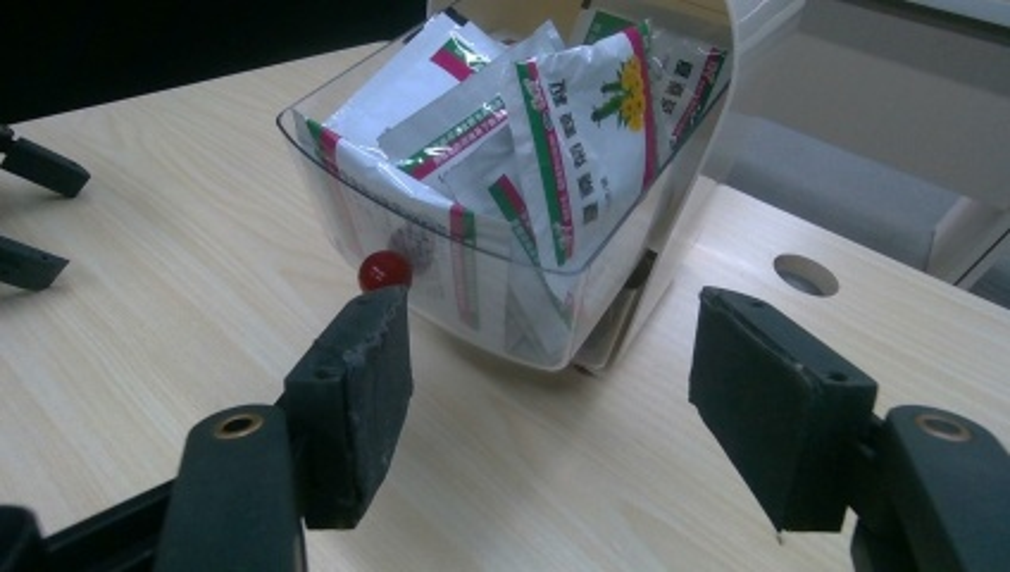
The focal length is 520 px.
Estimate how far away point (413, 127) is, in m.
0.149
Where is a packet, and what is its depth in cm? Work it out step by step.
Position in the image: (577, 94)
Edge pixels: (575, 48), (589, 257)
Span in the image = sqrt((589 - 575)^2 + (257 - 48)^2) = 209 px
True span ≈ 6.1 cm
Depth = focal length * true span / span in the image = 520 * 6.1 / 209 = 15.2 cm
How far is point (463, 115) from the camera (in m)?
0.157
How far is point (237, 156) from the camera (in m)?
0.408
